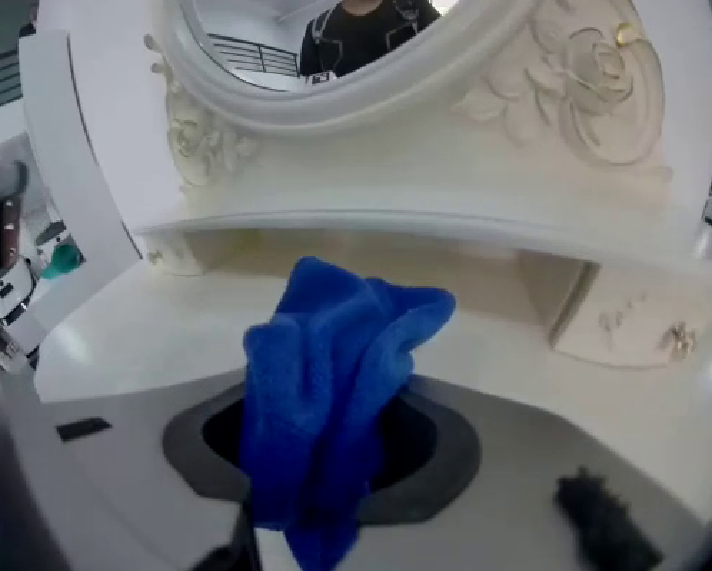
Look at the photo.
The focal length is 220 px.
please estimate depth for the spot at pixel x=416, y=142
I need it in centimeters. Answer in a sentence.
Answer:
Seen from the camera, the spot at pixel x=416, y=142 lies at a depth of 17.4 centimeters.
please estimate depth for the spot at pixel x=289, y=412
I need it in centimeters. Answer in a sentence.
Answer:
Seen from the camera, the spot at pixel x=289, y=412 lies at a depth of 6.4 centimeters.
please estimate depth for the spot at pixel x=252, y=268
I need it in centimeters. Answer in a sentence.
Answer:
Seen from the camera, the spot at pixel x=252, y=268 lies at a depth of 25.8 centimeters.
please estimate depth for the spot at pixel x=449, y=282
I need it in centimeters. Answer in a sentence.
Answer:
Seen from the camera, the spot at pixel x=449, y=282 lies at a depth of 19.8 centimeters.
